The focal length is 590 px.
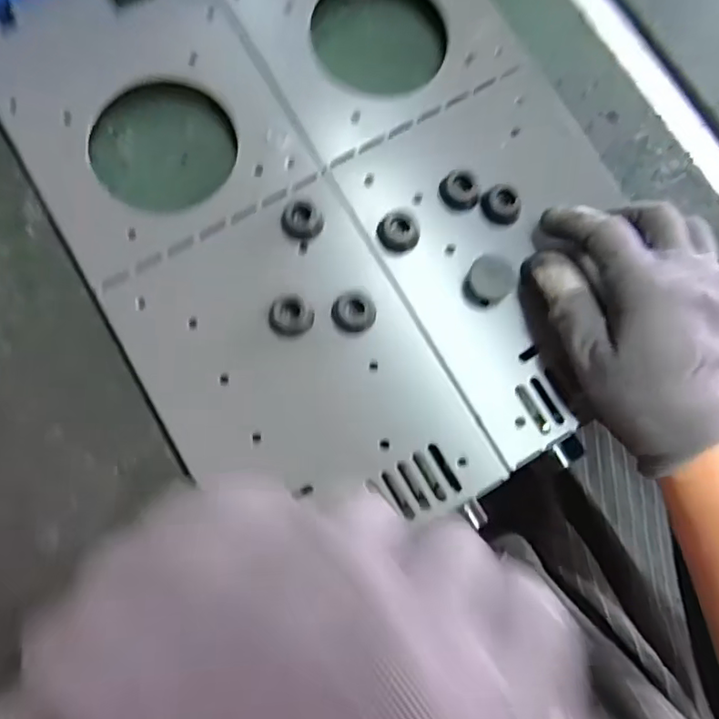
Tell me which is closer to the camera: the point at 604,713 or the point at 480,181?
the point at 604,713

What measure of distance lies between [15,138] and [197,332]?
16.1cm

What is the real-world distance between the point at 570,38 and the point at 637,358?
9.36 inches

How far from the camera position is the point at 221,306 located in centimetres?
33.5

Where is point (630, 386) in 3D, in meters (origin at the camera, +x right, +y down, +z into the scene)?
(0.134, 0.013, 0.293)

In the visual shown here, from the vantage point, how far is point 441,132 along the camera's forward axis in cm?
36.1

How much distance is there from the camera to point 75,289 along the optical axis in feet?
1.125

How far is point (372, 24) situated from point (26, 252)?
254mm

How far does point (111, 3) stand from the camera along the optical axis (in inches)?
14.26

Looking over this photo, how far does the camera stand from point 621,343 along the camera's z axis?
0.294 metres

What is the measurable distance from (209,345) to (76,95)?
0.172 metres

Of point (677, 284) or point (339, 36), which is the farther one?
point (339, 36)

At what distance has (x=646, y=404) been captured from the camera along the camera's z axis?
0.292 metres

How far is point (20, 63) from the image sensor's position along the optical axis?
35.3 cm

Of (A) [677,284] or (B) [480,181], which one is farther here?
(B) [480,181]

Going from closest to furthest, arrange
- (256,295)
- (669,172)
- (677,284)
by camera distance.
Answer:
1. (677,284)
2. (256,295)
3. (669,172)

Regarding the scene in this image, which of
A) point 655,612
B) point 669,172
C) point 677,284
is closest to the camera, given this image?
point 677,284

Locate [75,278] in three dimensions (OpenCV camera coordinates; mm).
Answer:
(-164, -47, 344)

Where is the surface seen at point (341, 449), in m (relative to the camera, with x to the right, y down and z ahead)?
(-0.010, 0.049, 0.327)

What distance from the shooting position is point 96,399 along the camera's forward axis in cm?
33.6

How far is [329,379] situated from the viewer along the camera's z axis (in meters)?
0.333

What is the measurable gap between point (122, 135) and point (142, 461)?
0.200 m

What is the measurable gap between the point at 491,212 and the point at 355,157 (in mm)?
87
